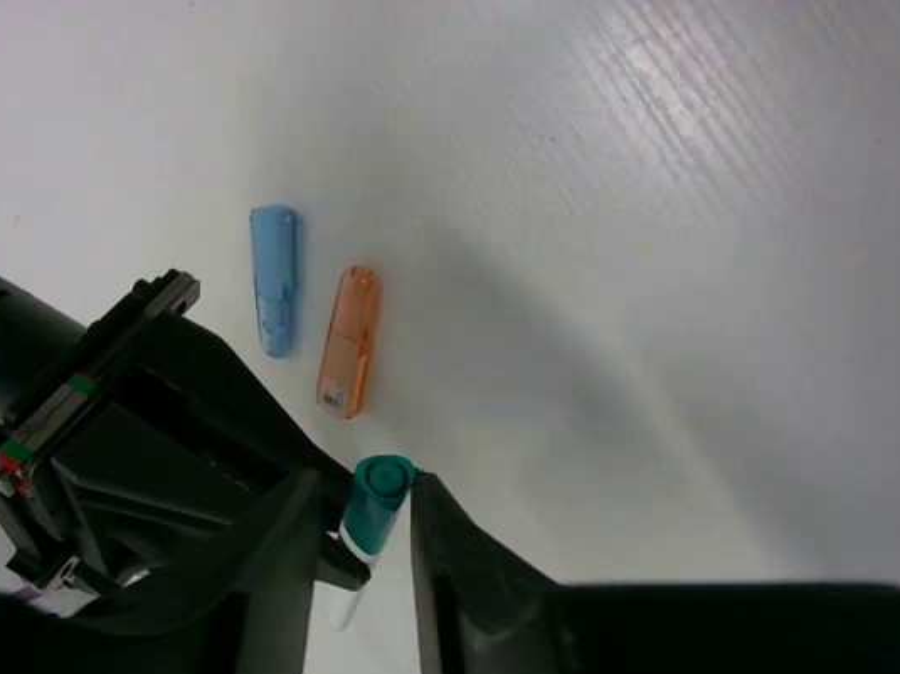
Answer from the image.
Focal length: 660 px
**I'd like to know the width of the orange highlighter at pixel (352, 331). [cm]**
2.5cm.

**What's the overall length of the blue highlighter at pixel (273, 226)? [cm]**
8.4cm.

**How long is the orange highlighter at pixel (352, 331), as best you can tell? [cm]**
8.3cm.

